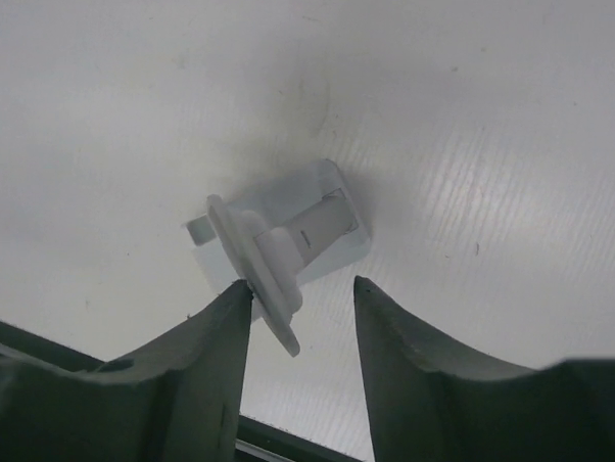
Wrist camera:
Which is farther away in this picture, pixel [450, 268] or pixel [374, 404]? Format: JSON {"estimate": "pixel [450, 268]"}
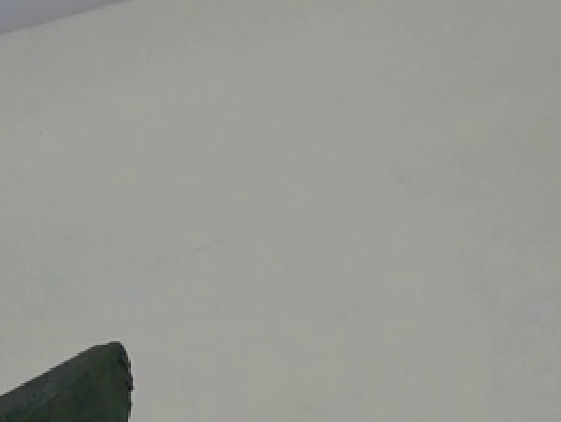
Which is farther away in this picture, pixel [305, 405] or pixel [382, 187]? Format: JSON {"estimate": "pixel [382, 187]"}
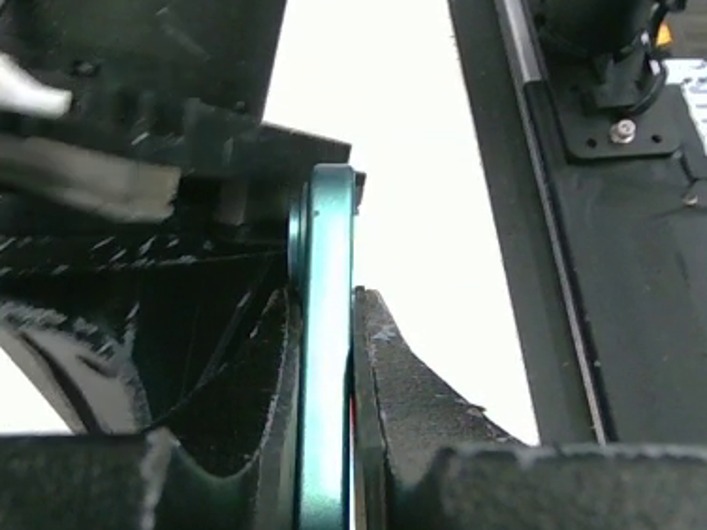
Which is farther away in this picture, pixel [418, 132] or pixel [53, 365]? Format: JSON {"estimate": "pixel [418, 132]"}
